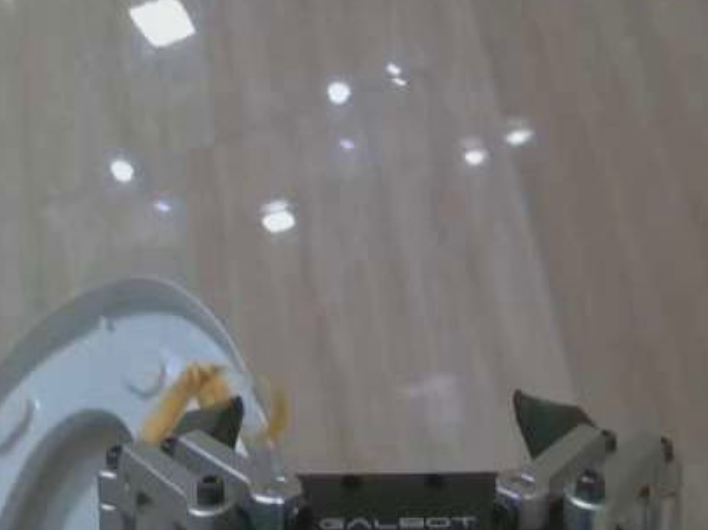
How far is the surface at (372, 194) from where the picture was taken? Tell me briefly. Depth: 79.0cm.
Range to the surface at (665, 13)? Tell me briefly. 31.9cm from the camera.
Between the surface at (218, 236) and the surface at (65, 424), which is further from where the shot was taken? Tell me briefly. Farther: the surface at (218, 236)
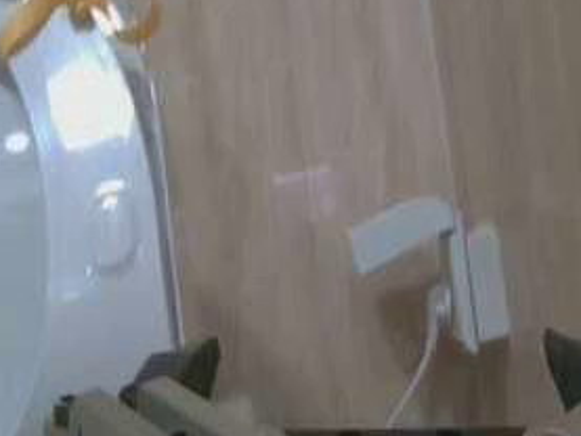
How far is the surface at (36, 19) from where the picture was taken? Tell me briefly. Depth: 54.8cm.
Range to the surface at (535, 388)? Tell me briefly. 61.6cm from the camera.
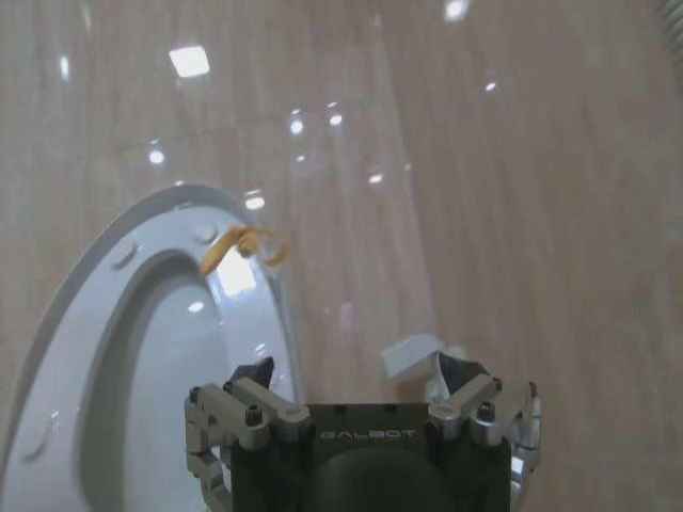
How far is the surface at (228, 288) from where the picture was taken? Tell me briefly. Depth: 49.3cm.
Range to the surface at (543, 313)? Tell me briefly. 36.8cm from the camera.
